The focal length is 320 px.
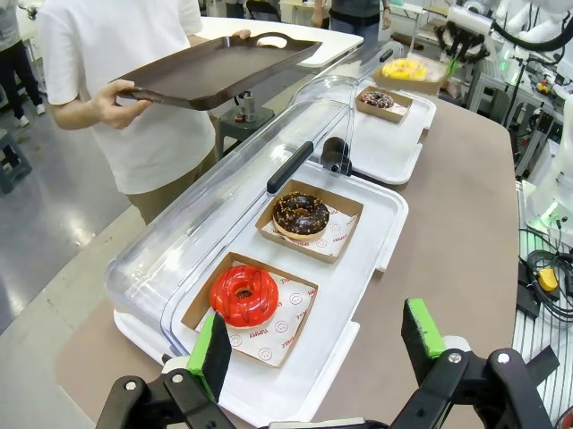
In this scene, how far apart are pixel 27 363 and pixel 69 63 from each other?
1371 millimetres

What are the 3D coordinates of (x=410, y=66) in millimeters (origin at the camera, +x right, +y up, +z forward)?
(250, 306, 569)

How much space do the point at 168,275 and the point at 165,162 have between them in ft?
1.768

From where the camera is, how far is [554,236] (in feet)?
2.381

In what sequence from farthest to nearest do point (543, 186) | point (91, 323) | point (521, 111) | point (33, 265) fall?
1. point (521, 111)
2. point (33, 265)
3. point (543, 186)
4. point (91, 323)

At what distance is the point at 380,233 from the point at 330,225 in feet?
0.281

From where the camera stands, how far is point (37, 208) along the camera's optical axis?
1678 mm

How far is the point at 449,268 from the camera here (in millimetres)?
497

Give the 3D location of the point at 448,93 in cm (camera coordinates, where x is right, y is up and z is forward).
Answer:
(120.2, 93.0, 206.7)

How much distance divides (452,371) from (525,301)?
0.736 m

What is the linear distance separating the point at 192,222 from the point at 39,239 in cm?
182.4

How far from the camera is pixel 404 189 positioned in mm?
624

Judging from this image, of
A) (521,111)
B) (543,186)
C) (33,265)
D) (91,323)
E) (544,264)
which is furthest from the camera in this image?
(521,111)

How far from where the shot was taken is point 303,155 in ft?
1.166

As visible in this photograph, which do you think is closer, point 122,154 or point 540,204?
point 122,154

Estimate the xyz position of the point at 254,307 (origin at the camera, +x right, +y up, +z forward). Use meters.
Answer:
(-0.040, -0.112, 0.403)

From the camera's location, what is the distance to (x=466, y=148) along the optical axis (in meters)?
0.749

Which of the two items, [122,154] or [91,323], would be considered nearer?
[91,323]

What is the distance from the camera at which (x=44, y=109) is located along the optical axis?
2.531 m

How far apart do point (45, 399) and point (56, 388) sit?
8.8 cm

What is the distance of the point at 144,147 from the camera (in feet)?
2.223

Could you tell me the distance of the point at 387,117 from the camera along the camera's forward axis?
788 mm

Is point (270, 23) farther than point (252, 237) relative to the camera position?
Yes
